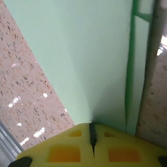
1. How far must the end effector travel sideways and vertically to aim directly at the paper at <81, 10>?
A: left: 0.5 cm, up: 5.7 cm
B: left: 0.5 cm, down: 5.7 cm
A: left: 0.5 cm, up: 5.7 cm
